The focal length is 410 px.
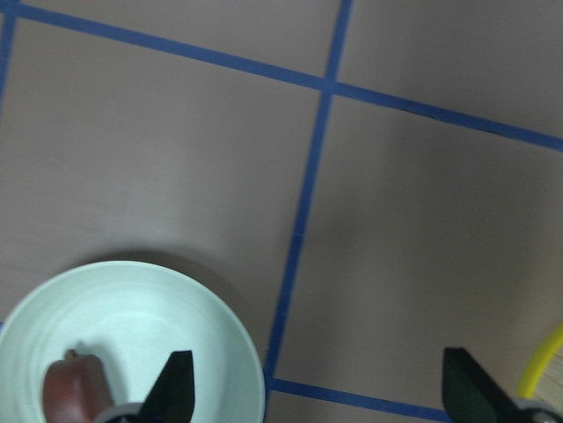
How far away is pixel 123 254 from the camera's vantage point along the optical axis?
321mm

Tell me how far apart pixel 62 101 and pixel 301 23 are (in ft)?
0.64

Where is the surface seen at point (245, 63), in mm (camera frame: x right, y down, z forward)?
(-31, -114, 315)

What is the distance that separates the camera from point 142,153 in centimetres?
31.7

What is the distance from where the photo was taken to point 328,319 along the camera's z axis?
328 mm

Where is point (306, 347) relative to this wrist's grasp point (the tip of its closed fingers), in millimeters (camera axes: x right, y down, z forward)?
(5, 52, 168)

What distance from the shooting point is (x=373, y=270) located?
12.92 inches

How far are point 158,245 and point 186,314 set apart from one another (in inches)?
2.29

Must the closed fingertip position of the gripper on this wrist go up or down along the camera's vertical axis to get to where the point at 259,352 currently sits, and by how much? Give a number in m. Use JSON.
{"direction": "down", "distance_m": 0.055}

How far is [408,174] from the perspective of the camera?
325 mm

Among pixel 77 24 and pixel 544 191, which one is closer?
pixel 77 24

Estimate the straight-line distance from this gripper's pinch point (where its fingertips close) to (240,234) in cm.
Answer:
17.3

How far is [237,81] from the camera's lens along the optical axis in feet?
1.04

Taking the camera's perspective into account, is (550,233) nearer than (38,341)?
No

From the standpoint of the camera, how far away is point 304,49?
12.44 inches

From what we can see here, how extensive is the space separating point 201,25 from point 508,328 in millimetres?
345

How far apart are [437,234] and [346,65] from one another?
0.15 m

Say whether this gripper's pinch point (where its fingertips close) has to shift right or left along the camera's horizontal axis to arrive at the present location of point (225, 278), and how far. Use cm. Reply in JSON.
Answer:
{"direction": "left", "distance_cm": 5.9}

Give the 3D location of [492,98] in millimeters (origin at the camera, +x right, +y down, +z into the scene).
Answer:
(165, -89, 323)

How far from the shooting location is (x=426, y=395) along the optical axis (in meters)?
0.34

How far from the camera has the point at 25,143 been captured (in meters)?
0.31

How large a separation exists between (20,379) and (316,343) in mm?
229

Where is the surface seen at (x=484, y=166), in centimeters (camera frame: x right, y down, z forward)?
(16.0, -3.6, 32.6)

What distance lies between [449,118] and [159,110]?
22.7 cm
